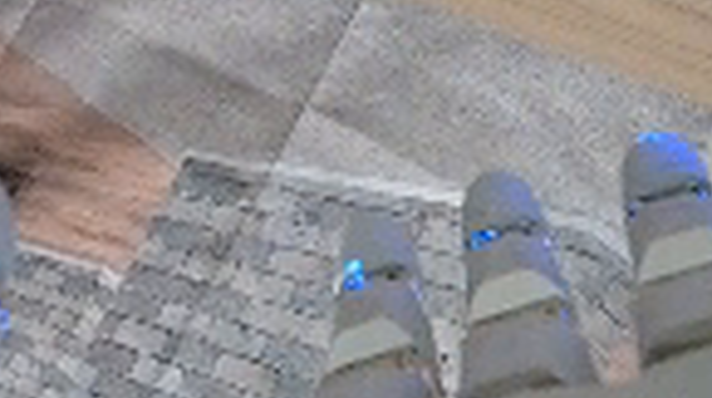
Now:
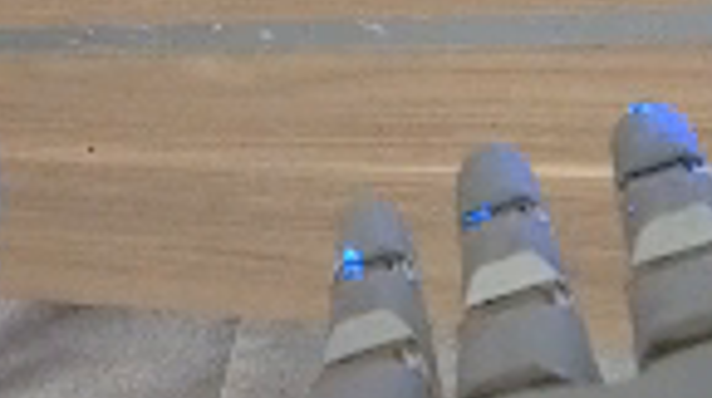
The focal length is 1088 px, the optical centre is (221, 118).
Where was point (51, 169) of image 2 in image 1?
out of view
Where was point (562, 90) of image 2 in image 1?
out of view
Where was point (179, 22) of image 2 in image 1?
out of view
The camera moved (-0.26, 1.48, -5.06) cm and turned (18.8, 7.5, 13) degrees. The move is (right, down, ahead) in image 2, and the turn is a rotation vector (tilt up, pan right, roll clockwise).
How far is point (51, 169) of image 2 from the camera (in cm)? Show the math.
In image 1: out of view, so can't triangulate
Depth by eye ≈ 63.4 cm
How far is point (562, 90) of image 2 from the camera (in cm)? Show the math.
In image 1: out of view, so can't triangulate
Depth by eye ≈ 47.8 cm
